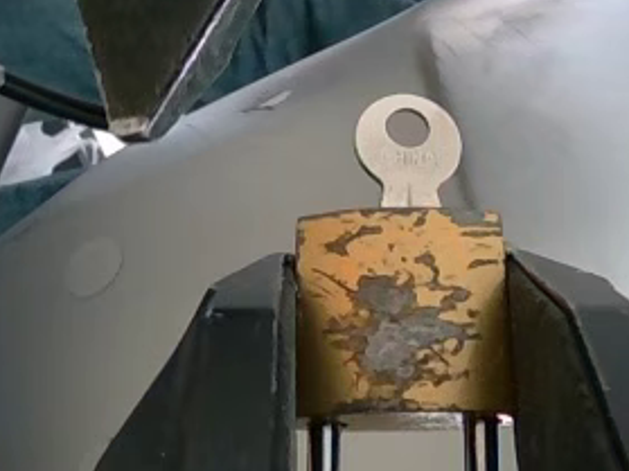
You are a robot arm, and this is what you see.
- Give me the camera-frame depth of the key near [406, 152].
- Somewhere near 11.3 cm.
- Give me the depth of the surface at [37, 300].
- Somewhere near 23.6 cm.
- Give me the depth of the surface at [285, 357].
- Somewhere near 8.1 cm.
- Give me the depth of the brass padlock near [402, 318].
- Somewhere near 9.3 cm.
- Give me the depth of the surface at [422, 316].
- Somewhere near 9.3 cm.
